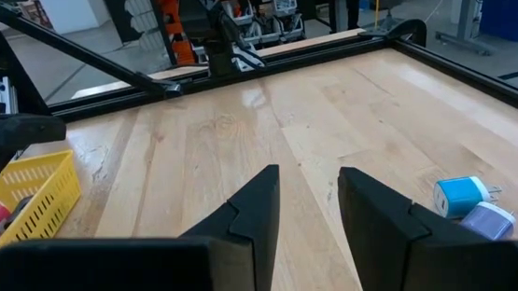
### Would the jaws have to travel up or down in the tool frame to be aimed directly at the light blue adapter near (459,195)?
Down

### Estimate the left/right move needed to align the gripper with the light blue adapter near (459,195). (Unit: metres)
Right by 0.143 m

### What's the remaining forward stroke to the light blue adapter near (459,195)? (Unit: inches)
Roughly 4.9 in

